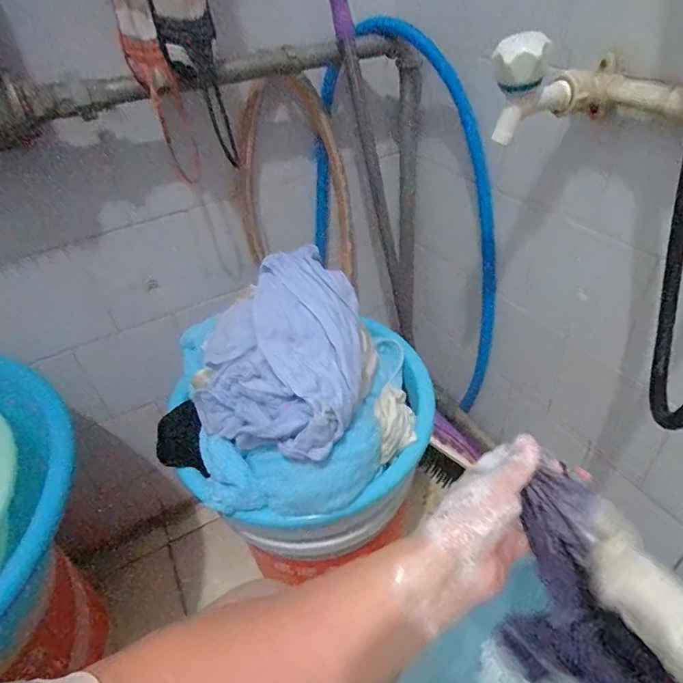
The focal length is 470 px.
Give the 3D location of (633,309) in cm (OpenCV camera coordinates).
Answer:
(32.3, -3.6, 52.6)

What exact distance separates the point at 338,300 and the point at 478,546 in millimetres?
288

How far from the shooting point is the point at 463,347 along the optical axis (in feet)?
2.986

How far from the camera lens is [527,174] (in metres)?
0.576

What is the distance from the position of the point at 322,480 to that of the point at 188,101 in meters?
0.429

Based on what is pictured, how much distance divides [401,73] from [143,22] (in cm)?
32.0

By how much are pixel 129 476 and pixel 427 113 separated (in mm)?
795

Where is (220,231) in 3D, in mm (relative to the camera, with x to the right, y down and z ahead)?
(-180, -164, 709)

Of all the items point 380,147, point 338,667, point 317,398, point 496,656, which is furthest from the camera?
point 380,147

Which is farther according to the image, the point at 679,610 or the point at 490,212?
the point at 490,212

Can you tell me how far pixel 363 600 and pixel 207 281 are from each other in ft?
1.908

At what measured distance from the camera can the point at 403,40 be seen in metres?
0.602

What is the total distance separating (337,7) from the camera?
56.4cm

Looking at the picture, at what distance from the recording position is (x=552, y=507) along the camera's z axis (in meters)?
0.343

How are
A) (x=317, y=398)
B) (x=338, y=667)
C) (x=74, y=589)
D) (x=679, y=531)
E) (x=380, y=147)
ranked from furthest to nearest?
(x=74, y=589), (x=380, y=147), (x=679, y=531), (x=317, y=398), (x=338, y=667)

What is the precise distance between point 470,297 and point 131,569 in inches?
32.02

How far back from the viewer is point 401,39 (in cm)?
60.2

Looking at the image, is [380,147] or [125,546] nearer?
[380,147]

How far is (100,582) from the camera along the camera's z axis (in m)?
0.871

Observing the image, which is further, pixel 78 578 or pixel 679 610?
pixel 78 578

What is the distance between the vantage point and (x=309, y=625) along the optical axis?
0.282 metres

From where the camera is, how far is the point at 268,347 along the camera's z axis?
0.481 meters

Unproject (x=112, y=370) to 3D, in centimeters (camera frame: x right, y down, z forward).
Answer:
(-37.7, 4.8, 78.0)
